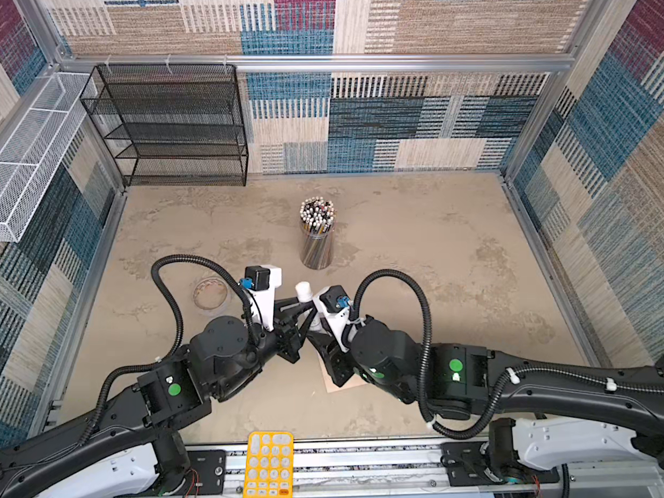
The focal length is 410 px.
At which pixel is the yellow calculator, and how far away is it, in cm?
(267, 488), 71.9 cm
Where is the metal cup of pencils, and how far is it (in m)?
(317, 214), 0.890 m
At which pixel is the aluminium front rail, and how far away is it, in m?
(408, 466), 0.767 m
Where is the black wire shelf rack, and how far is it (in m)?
(161, 125), 1.115 m
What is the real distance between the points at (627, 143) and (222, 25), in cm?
87.8
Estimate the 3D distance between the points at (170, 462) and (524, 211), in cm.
109.6
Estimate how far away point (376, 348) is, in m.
0.497
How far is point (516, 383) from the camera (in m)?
0.468
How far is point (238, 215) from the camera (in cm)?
114.0
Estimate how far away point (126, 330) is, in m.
0.949
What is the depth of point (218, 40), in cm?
93.0
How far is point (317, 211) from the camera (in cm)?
89.4
